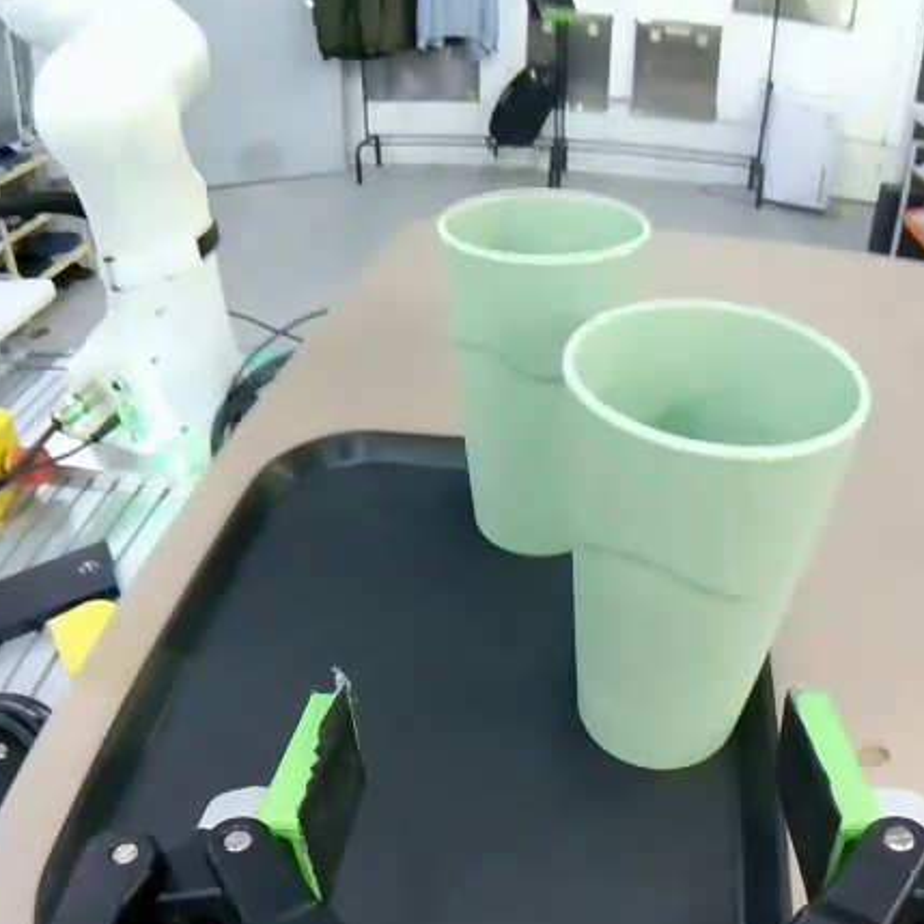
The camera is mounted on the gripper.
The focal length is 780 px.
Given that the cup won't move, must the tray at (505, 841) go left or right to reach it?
Right
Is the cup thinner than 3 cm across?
No
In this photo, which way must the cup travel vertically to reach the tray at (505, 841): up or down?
Down
